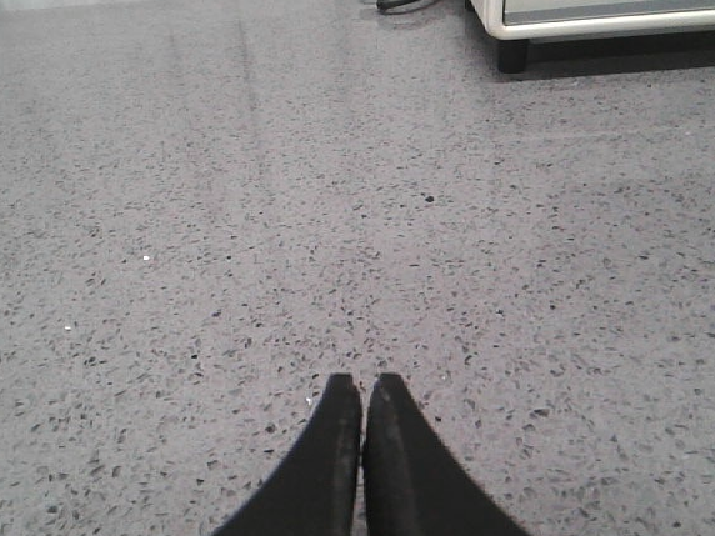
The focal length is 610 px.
1. I'd like the distance from the camera to pixel (513, 76). Report lengths in millimetres.
359 millimetres
2. So how far away from us is pixel (573, 193) in this picture? Report lengths in millimetres.
252 millimetres
3. What's the distance from my viewpoint to pixel (203, 345)? Report lengths in millimetres.
200 millimetres
